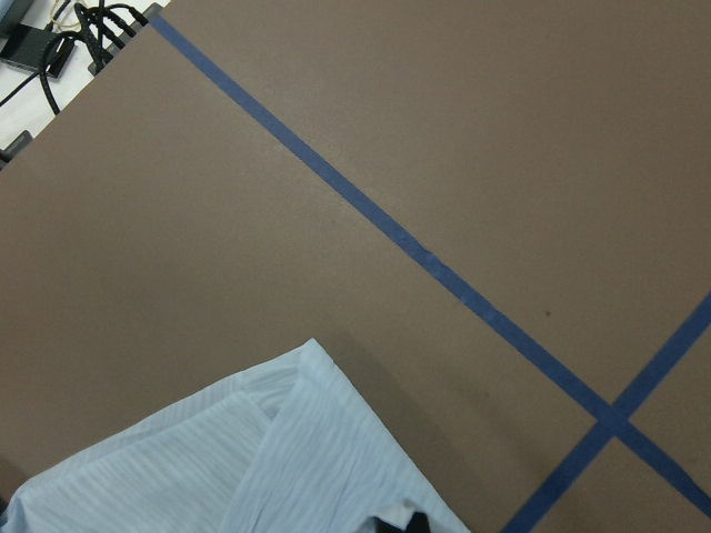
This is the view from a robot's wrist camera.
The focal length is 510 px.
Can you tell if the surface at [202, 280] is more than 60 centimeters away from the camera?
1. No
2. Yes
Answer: 1.
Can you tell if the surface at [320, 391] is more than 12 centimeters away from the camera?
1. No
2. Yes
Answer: 2.
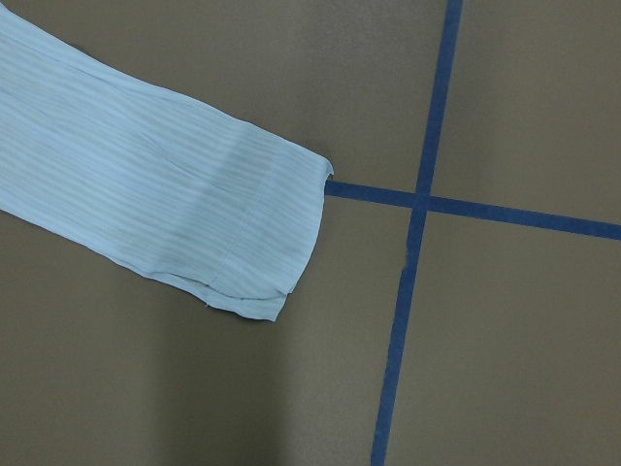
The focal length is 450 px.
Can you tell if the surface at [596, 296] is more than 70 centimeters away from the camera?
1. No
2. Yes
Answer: 1.
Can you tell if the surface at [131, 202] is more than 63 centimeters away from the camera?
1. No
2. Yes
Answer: 1.
